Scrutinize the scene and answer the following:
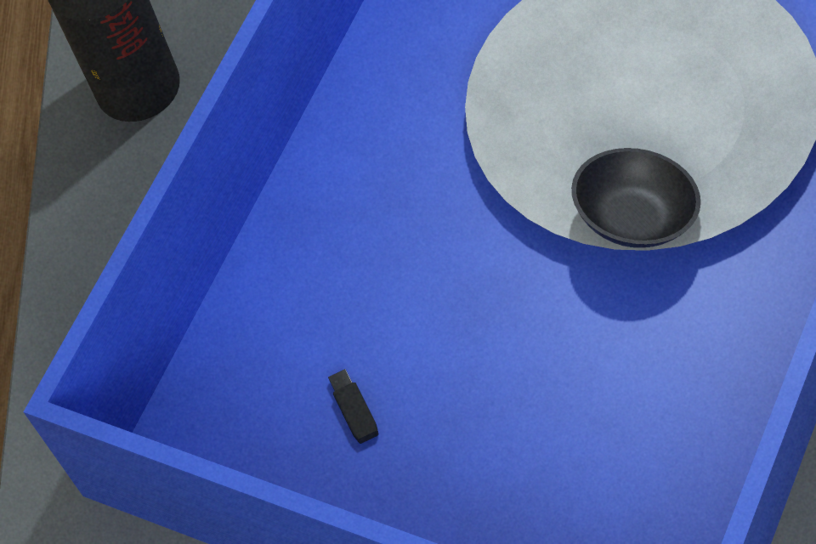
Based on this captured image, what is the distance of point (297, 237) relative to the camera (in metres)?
1.28

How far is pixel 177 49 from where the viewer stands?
1.37 metres

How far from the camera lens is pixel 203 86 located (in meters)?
1.35

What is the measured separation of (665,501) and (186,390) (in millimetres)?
307

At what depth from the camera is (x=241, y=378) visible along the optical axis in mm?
1233

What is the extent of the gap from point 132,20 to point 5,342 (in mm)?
934

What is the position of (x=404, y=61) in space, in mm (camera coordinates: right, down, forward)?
(-3, -143, 1337)

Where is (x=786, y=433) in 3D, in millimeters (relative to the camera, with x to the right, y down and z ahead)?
(201, 86, 1046)

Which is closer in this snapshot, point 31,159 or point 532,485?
point 532,485

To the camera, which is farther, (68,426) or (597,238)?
(597,238)

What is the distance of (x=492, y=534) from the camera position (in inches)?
45.60

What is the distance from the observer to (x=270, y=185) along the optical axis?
4.272ft

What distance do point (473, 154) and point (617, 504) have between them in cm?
26.6

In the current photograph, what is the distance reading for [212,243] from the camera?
1.25 m

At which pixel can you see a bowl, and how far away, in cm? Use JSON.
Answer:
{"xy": [636, 197], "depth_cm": 124.0}

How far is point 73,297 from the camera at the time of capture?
4.212 ft

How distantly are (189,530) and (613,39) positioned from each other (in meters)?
0.43

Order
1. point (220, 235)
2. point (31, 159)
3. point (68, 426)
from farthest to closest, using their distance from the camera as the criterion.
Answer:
point (31, 159) → point (220, 235) → point (68, 426)
